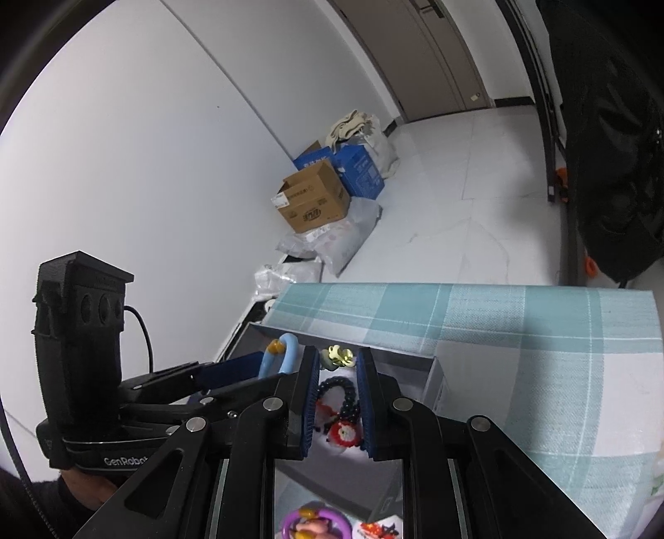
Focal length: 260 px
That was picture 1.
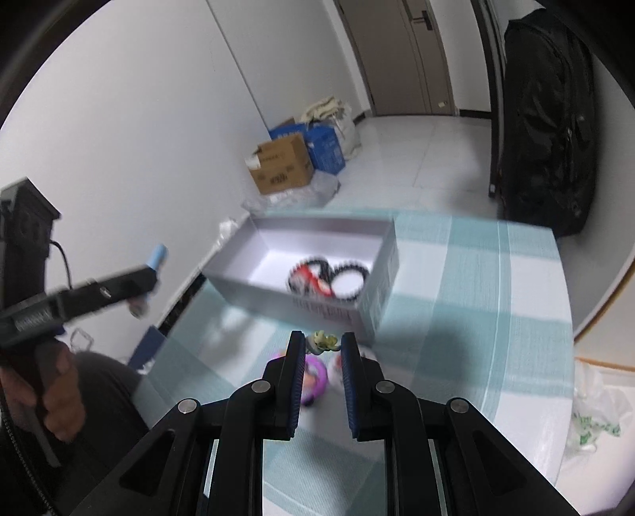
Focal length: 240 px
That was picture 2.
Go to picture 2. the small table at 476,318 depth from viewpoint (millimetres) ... 181
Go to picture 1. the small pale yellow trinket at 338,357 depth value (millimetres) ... 124
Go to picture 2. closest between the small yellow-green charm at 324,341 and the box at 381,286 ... small yellow-green charm
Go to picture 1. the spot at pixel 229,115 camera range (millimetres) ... 878
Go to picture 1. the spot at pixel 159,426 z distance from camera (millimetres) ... 74
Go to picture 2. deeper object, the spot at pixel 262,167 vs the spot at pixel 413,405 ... spot at pixel 262,167
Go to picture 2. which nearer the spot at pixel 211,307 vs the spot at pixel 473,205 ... spot at pixel 211,307
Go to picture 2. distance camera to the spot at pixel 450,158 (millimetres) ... 1173
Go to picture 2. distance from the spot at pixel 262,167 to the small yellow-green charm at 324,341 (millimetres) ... 1102
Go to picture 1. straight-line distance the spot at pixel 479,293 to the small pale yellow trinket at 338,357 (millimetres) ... 151
